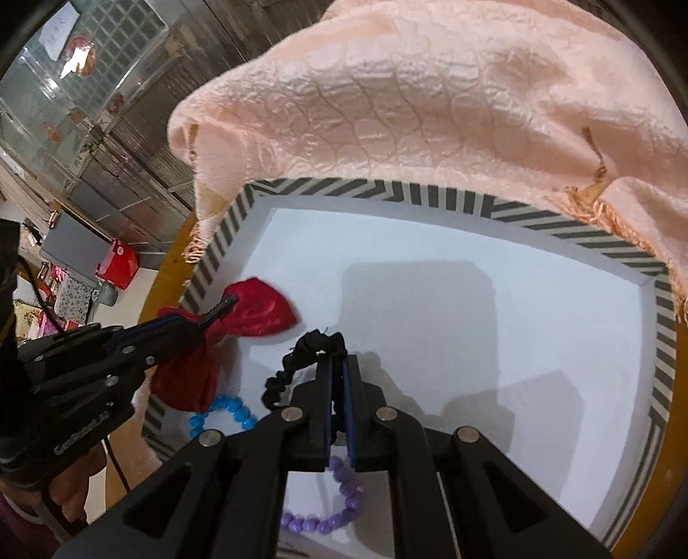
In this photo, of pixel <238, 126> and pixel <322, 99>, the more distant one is pixel <238, 126>.
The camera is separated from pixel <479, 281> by 13.9 cm.
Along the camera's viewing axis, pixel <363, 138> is 18.4 cm out.
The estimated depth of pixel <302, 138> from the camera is 20.1 cm.
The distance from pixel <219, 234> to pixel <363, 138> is 13.6 cm.
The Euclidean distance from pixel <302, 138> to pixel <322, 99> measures 5.2 cm.
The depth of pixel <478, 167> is 16.6 cm.
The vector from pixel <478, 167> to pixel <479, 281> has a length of 10.0 cm.
